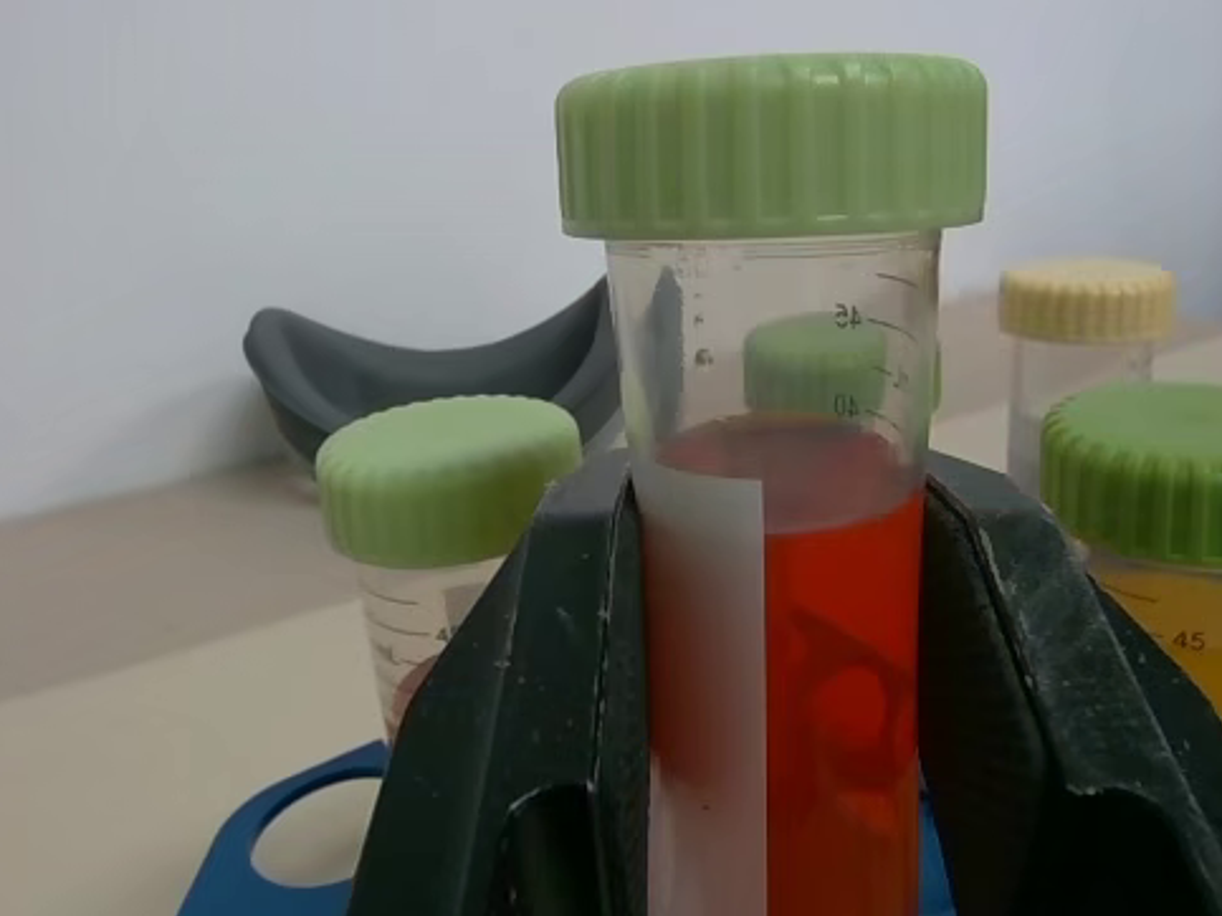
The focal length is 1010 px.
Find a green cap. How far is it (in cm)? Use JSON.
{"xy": [767, 145], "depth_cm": 6.4}
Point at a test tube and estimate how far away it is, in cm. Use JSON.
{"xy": [772, 196], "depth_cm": 6.5}
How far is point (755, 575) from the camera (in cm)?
7.4
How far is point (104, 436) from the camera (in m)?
0.46
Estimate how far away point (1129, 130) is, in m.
0.82
